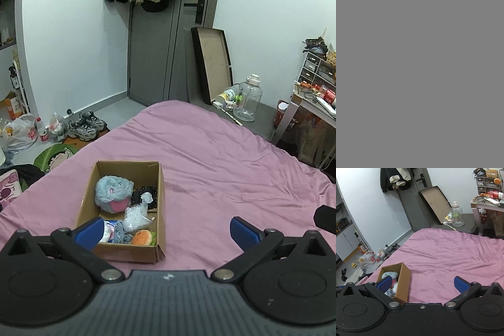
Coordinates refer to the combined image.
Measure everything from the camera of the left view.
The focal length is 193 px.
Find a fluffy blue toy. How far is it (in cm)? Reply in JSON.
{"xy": [113, 193], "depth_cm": 38.0}
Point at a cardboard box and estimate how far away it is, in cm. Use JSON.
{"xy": [161, 181], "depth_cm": 38.6}
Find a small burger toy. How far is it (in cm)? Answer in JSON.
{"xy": [142, 237], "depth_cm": 34.0}
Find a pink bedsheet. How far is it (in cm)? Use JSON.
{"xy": [221, 165], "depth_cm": 55.6}
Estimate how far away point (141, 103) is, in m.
1.710
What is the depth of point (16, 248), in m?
0.066
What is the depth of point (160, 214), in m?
0.330
